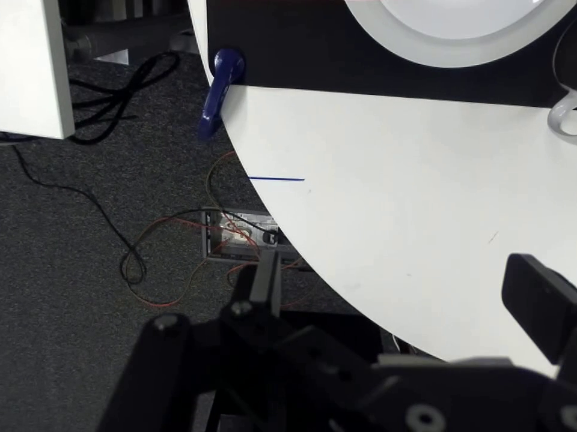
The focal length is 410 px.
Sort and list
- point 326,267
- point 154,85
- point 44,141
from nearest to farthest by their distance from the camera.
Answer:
1. point 326,267
2. point 154,85
3. point 44,141

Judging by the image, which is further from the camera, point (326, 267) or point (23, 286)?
point (23, 286)

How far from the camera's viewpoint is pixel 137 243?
1480mm

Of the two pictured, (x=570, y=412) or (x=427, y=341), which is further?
(x=427, y=341)

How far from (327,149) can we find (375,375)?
0.399 metres

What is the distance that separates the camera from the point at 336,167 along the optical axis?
47.6 cm

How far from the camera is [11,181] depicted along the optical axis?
1394mm

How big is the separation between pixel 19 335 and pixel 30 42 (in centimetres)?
171.5

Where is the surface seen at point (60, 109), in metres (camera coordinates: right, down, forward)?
(-0.236, -0.111, 0.440)

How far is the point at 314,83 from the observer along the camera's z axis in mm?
431

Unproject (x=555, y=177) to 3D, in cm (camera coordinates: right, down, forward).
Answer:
(31.0, -4.4, 46.1)

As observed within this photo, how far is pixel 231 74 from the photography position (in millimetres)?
421

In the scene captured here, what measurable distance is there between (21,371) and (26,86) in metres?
1.870

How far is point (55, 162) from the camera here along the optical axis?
1.349 m

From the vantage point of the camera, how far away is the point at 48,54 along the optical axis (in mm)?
415

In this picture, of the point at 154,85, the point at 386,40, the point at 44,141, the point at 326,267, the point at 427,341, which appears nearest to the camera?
the point at 386,40

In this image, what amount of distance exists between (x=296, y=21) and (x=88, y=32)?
252mm

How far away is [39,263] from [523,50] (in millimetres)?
1657

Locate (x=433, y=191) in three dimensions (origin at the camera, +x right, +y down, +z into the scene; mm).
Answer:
(173, -30, 482)

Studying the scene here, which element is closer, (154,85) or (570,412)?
(570,412)

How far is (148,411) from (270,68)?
39.4cm

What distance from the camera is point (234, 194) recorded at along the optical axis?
1.366 meters

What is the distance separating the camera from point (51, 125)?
44.7 cm
